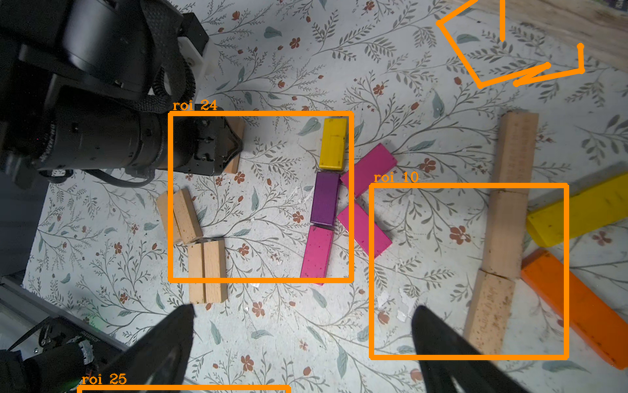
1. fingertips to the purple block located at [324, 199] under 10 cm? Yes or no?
No.
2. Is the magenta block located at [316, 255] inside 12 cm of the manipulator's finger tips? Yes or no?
No.
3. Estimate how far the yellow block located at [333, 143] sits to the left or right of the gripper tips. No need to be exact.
Right 3 cm.
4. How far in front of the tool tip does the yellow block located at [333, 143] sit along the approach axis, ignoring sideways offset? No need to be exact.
Approximately 21 cm.
